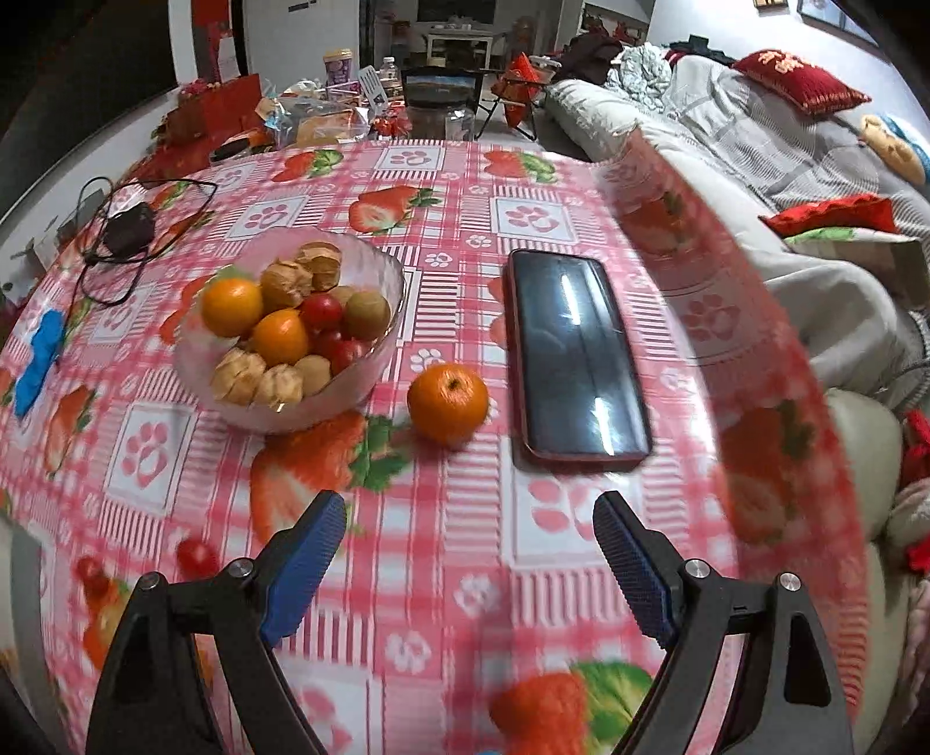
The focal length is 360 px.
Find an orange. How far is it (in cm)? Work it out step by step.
Location: (447, 402)
Endpoints: (420, 432), (475, 372)
Size in pixels = √((475 - 420)² + (432 - 372)²) = 81 px
Actual size ≈ 3.6 cm
Distance from the camera = focal length × actual size / size in pixels = 360 × 3.6 / 81 = 16.0 cm
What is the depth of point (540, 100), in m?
1.733
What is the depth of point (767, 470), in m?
0.155
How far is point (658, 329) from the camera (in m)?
0.224
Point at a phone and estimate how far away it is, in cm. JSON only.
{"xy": [579, 391], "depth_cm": 18.3}
